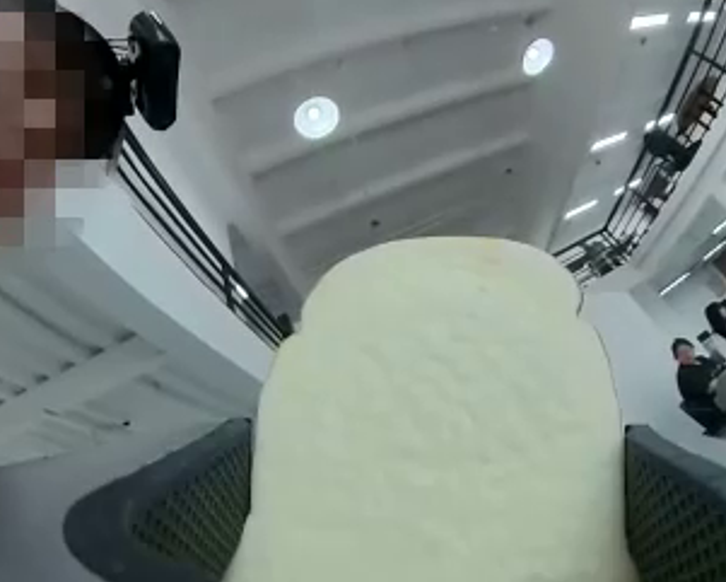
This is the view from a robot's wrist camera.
Is the spot at column 662, row 402 nearer to the camera than the spot at column 647, row 293, or the other way round? Answer in JSON. Answer: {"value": "spot at column 662, row 402"}
From where this photo was taken, how far away is the spot at column 536, row 143 (m)? Answer in JSON. Answer: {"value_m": 5.88}
Which of the spot at column 435, row 109 and the spot at column 693, row 170 is the camera farther from? Answer in JSON. Answer: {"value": "spot at column 435, row 109"}
camera to the spot at column 577, row 119 distance pls
Give it in m. Answer in JSON. Answer: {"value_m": 4.73}
Estimate the real-world distance between the spot at column 693, row 170 and the spot at column 662, row 402. Give it in m. Answer in JSON. Answer: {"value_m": 3.04}
Depth estimate for the spot at column 399, row 155, please. Give it in m. Answer in JSON. Answer: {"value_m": 5.40}
Distance, the spot at column 435, row 109 to the spot at column 399, row 155 (m)? Answer in JSON. Answer: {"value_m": 0.91}
What's the straight distance from the spot at column 577, row 119 over to the spot at column 647, row 293 (m)? Answer in JSON. Answer: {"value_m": 3.36}
